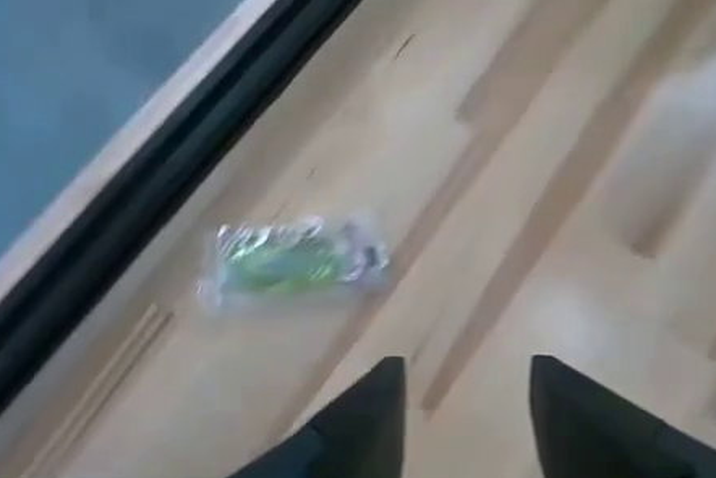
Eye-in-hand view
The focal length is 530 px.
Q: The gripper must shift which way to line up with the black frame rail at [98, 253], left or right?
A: left
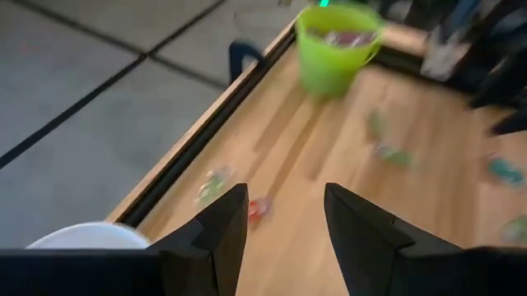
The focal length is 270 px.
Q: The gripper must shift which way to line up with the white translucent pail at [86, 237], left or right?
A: left
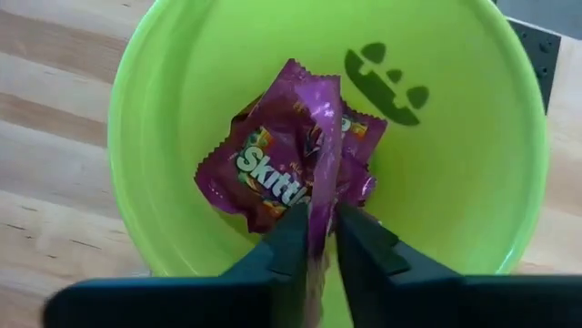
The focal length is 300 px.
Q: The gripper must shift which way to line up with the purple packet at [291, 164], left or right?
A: left
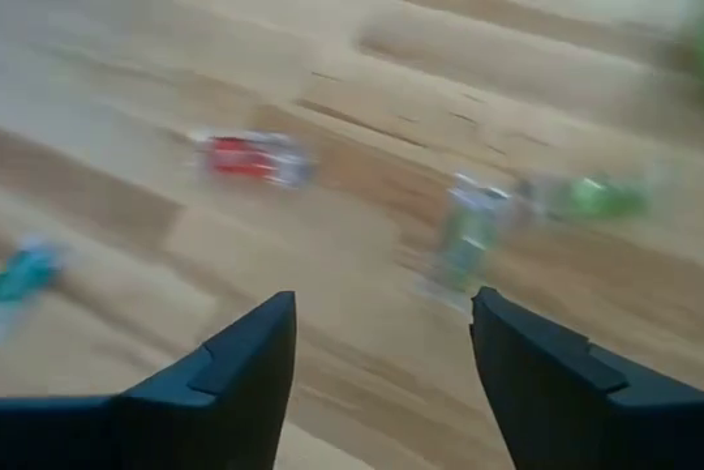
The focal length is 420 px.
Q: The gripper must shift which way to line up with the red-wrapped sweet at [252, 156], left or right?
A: left
